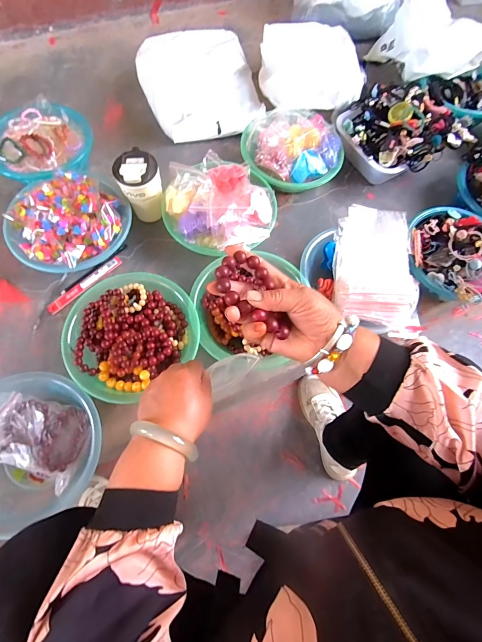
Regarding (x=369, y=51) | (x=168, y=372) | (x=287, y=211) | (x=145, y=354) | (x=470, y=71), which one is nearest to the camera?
(x=168, y=372)

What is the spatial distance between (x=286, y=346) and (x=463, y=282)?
0.494 m

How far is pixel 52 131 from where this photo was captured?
0.738 m

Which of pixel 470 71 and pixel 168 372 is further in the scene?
pixel 470 71

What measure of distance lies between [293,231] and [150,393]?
1.769 feet

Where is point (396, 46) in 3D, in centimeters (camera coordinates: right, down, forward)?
(45.2, -79.7, 93.8)

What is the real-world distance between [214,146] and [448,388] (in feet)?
2.626

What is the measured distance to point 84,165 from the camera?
74.6cm

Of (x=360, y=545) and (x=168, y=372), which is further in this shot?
(x=168, y=372)

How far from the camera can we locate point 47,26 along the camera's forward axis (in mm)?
967

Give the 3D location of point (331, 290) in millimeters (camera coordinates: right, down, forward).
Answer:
(186, -64, 666)

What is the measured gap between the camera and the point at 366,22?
0.983 m

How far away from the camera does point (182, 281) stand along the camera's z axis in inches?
26.41

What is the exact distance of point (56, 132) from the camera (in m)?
0.735

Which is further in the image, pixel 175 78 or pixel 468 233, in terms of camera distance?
pixel 175 78

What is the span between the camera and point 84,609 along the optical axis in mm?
242

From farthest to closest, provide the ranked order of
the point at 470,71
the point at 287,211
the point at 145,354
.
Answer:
the point at 470,71
the point at 287,211
the point at 145,354

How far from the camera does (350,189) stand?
82.1 cm

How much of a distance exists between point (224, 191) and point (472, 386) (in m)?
0.561

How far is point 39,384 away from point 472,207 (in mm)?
976

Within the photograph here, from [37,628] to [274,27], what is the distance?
1.180m

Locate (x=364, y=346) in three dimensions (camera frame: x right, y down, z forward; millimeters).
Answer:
(121, 25, 316)

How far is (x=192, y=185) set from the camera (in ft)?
2.190
